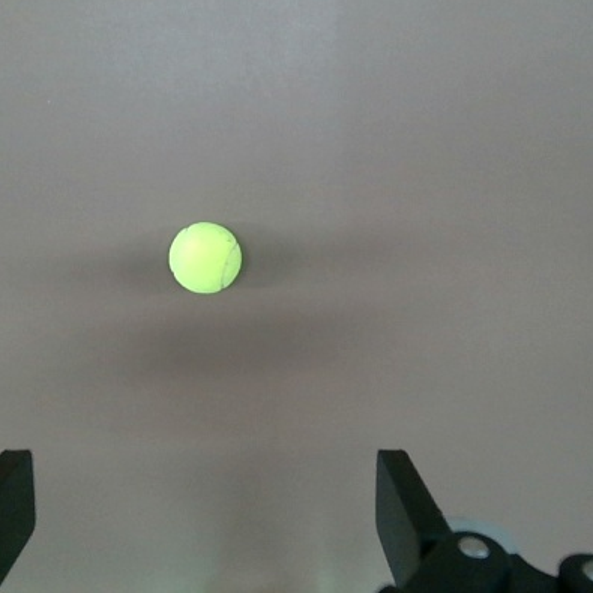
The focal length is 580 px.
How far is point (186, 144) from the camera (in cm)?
55.5
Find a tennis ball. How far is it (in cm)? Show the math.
Location: (203, 254)
Endpoints: (204, 222), (204, 293)
Apparent span = 293 - 222 = 71 px
Physical span ≈ 6.5 cm
Distance = focal length × physical span / apparent span = 580 × 6.5 / 71 = 53.1 cm
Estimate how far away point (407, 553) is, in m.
0.123
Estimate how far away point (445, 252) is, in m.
0.575
